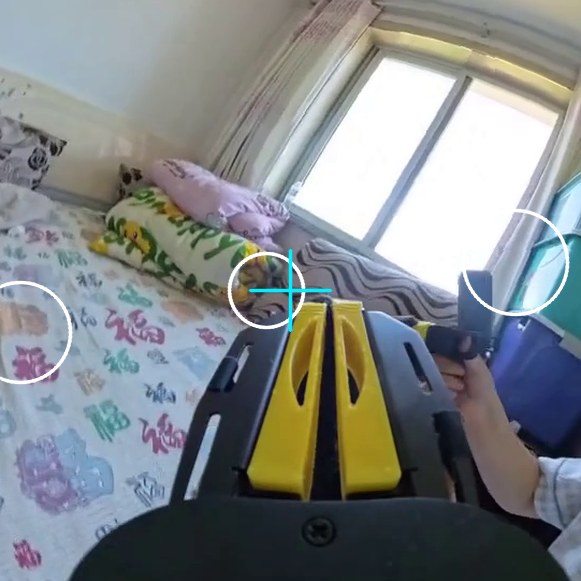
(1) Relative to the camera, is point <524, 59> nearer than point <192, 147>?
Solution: Yes
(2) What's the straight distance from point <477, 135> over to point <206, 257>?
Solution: 1.79m
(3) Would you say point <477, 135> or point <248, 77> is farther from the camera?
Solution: Point <248, 77>
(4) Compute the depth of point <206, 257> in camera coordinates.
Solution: 1.42m
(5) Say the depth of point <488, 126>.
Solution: 1.50m
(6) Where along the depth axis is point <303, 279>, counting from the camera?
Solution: 1.56m
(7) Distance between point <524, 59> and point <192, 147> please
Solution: 2.50m
